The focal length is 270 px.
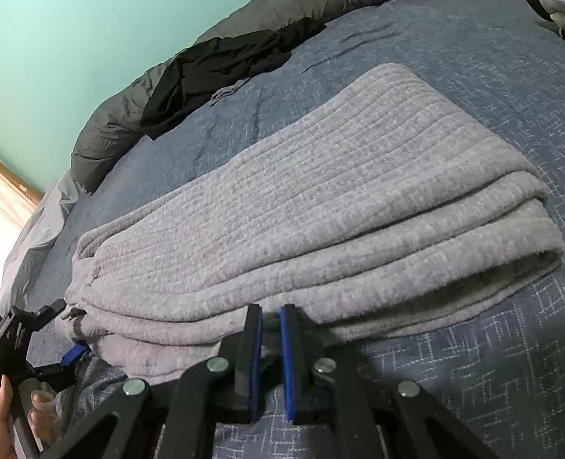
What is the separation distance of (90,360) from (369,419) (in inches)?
13.19

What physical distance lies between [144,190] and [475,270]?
0.53 meters

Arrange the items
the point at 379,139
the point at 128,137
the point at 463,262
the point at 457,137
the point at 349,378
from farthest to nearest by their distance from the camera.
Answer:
1. the point at 128,137
2. the point at 379,139
3. the point at 457,137
4. the point at 463,262
5. the point at 349,378

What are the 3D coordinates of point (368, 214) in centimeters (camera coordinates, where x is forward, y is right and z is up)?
(11.6, 3.8, 0.7)

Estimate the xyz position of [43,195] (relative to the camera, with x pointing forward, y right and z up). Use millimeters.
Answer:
(1219, -1497, 248)

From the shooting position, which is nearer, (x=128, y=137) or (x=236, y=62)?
(x=236, y=62)

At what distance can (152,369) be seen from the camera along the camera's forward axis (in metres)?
0.16

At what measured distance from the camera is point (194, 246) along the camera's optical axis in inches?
7.54

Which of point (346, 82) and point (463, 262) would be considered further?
point (346, 82)

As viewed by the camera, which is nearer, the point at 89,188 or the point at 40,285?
the point at 40,285

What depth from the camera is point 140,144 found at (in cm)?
80.7

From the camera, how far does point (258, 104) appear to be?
0.43 m

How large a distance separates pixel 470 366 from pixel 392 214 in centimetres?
7.7

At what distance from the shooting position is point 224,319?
0.435 feet

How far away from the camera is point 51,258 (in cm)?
72.4

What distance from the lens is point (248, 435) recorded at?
0.11 metres

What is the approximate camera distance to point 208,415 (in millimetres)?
56

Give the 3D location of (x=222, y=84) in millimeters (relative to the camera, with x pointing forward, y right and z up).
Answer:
(609, -147, 370)

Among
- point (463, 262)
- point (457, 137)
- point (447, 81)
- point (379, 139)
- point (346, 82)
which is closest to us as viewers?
point (463, 262)

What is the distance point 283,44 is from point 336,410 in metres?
0.73

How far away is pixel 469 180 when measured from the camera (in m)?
0.10

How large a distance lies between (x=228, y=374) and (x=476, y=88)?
0.935 ft

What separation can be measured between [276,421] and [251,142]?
0.991 ft
